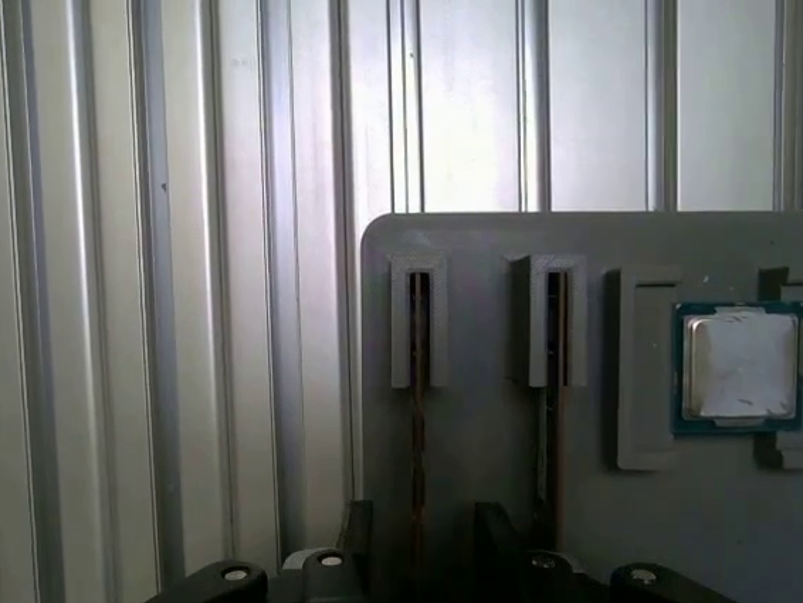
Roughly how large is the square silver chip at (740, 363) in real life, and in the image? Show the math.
Actual span ≈ 3.2 cm
Edge pixels: (684, 363), (798, 363)
Span in the image = 798 − 684 = 114 px
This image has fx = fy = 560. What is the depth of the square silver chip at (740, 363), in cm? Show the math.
Distance from the camera = focal length × actual span / span in the image = 560 × 3.2 / 114 = 15.7 cm
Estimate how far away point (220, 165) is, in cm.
17.4
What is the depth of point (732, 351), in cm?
15.5
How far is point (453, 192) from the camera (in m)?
0.17
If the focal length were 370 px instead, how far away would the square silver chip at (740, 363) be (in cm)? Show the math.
Distance from the camera = focal length × actual span / span in the image = 370 × 3.2 / 114 = 10.4 cm
